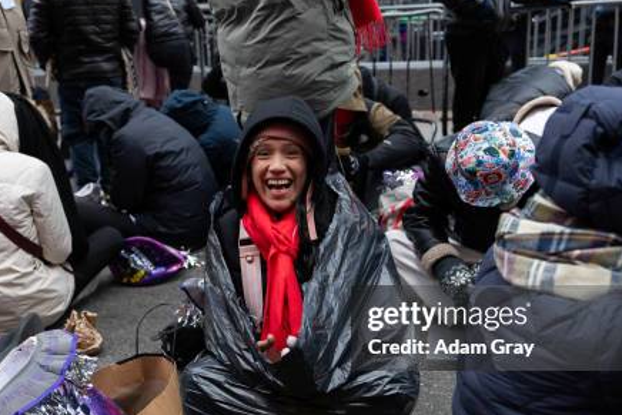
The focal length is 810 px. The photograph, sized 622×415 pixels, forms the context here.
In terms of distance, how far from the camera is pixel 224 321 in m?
2.26

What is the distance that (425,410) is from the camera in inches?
115

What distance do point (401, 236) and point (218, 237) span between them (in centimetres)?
140

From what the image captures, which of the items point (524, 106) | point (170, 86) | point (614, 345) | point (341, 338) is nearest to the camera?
point (614, 345)

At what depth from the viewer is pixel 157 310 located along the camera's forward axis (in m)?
3.93

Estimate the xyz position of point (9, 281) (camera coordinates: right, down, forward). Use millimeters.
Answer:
(-1316, 323, 3474)

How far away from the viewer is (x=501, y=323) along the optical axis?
1.62 metres

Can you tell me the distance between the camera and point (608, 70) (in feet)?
23.9

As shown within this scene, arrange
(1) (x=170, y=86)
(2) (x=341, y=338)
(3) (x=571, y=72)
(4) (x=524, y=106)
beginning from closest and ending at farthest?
(2) (x=341, y=338)
(4) (x=524, y=106)
(3) (x=571, y=72)
(1) (x=170, y=86)

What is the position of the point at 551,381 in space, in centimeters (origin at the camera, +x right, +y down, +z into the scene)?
(46, 33, 156)

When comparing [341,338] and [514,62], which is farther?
[514,62]

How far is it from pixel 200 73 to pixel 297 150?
21.2ft

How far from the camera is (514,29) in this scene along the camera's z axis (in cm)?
723

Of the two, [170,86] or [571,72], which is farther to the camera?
[170,86]

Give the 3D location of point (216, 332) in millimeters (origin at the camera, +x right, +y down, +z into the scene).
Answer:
(-269, 356, 2279)

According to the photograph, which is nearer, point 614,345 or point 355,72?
point 614,345

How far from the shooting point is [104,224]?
437cm

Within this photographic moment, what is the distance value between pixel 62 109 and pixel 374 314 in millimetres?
3903

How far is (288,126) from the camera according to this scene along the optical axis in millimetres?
2475

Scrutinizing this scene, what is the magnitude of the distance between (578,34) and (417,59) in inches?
71.1

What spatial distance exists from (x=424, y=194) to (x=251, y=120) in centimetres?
129

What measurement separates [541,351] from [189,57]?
537 cm

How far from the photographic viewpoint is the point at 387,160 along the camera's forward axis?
434cm
